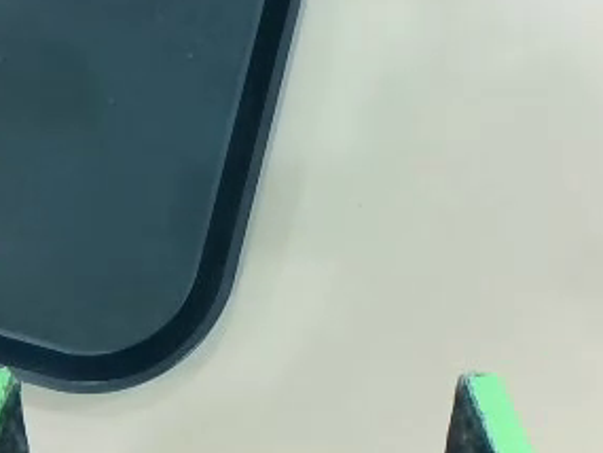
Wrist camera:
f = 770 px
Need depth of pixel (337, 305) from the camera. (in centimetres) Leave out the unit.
32.9

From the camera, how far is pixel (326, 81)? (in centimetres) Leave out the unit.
33.2

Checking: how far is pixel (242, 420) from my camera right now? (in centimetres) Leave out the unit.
31.9

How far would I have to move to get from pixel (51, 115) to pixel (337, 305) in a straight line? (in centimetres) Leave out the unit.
14.5

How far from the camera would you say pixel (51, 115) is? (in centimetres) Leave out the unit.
30.3

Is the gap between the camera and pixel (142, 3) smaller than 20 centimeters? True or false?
False

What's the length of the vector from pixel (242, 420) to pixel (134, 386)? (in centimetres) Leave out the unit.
5.2

